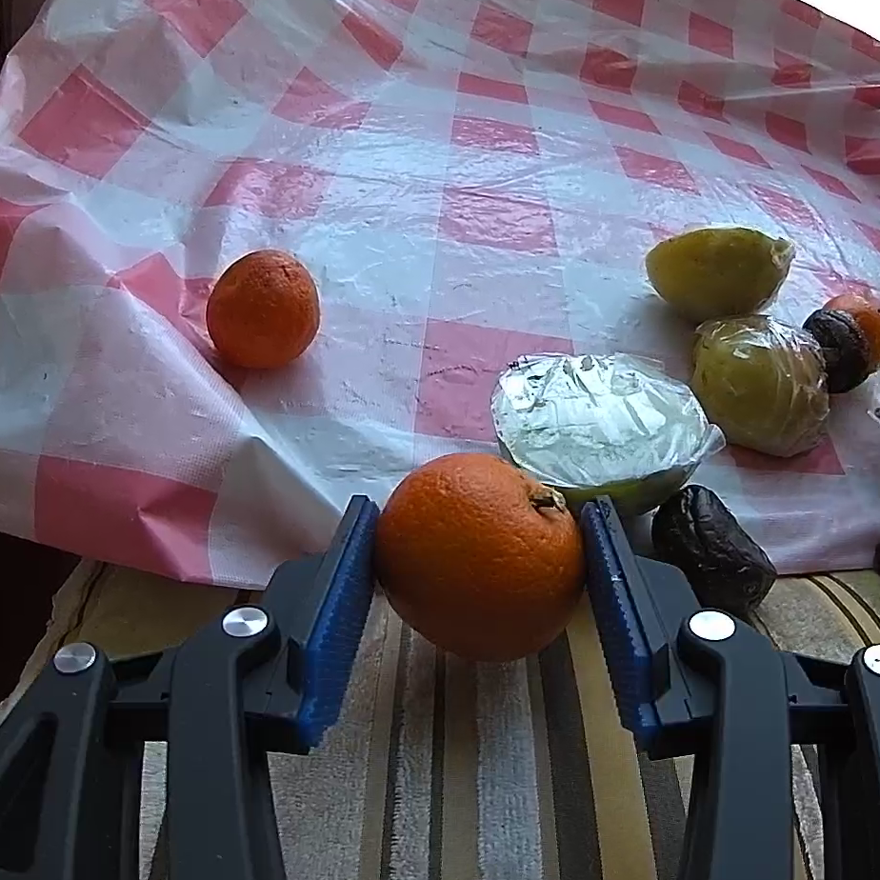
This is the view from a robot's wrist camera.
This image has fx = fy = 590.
Query: in this photo, which way does the striped cushion at <479, 817> have to slide to end up at the dark wrinkled fruit at <696, 533>: right or left?
Result: right
Query: Taking the dark wrinkled fruit at <696, 533> as the reference, is the striped cushion at <479, 817> closer or farther from the camera's point of view?
Result: closer
Query: I need the orange at <479, 550> at the dark wrinkled fruit at <696, 533>. Do I move it left or right in the picture?
Result: right
Query: When the orange at <479, 550> is moved to the striped cushion at <479, 817>, is the motion up or down in the image?
Result: down
Query: Tell me if the striped cushion at <479, 817> is up or down from the dark wrinkled fruit at <696, 533> in this photo.
Result: down
Query: Please say whether the orange at <479, 550> is narrow enough for gripper fingers that open to 2 cm.
Result: no
